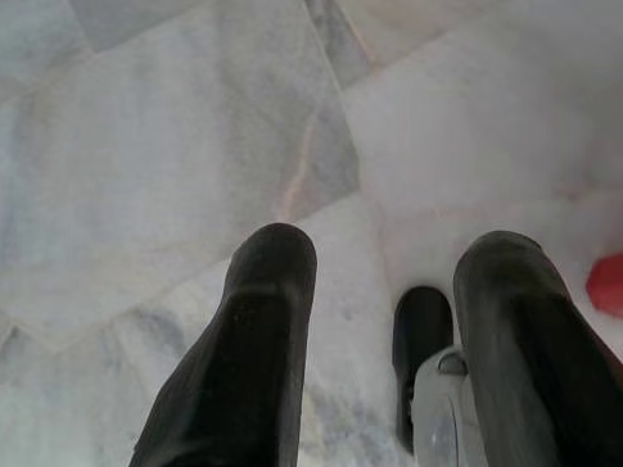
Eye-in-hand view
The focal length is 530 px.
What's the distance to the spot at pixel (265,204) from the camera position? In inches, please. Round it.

Somewhere near 26 inches.

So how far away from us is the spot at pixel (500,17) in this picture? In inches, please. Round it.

Roughly 26 inches from the viewpoint.

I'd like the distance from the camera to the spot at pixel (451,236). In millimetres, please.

About 638 millimetres from the camera.

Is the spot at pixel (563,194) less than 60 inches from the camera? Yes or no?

yes

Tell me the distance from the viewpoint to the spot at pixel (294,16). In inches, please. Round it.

About 27 inches from the camera.

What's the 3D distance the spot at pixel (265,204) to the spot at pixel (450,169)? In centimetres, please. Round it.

The distance is about 24 centimetres.

